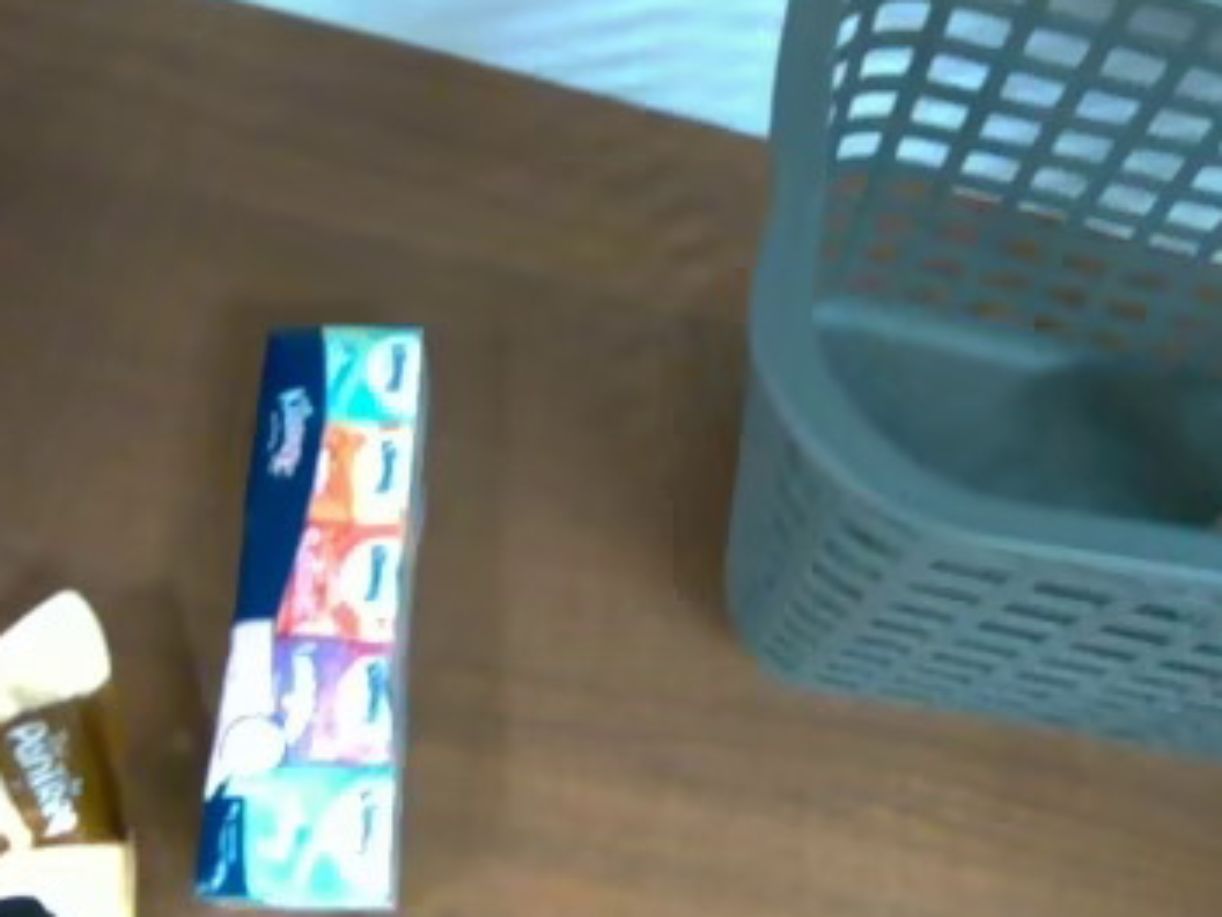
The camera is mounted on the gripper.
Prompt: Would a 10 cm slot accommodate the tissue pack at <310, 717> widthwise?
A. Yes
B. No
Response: A

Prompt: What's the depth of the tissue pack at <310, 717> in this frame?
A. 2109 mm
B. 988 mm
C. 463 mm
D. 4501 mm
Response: C

